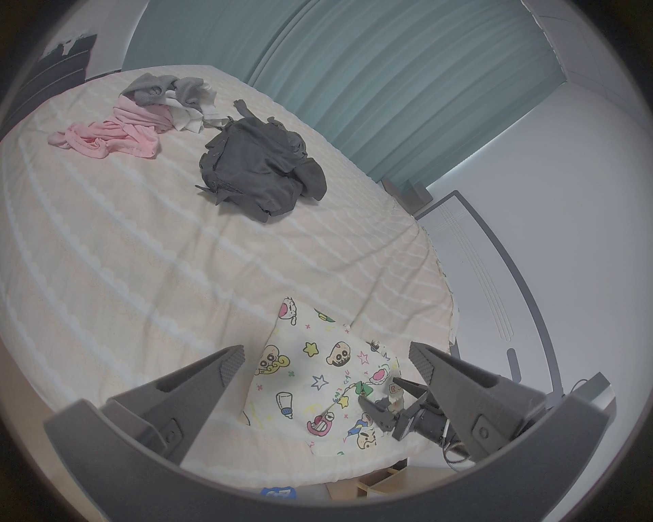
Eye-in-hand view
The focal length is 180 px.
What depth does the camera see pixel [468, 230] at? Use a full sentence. Looking through the camera, pixel [468, 230] is about 94.4 cm away.
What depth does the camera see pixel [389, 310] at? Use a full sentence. Looking through the camera, pixel [389, 310] is about 48.7 cm away.
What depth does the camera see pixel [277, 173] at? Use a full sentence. Looking through the camera, pixel [277, 173] is about 34.3 cm away.
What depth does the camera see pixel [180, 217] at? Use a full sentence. Looking through the camera, pixel [180, 217] is about 23.3 cm away.
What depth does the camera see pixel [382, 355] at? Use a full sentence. Looking through the camera, pixel [382, 355] is about 31.2 cm away.
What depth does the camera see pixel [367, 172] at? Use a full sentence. Looking through the camera, pixel [367, 172] is about 146.9 cm away.
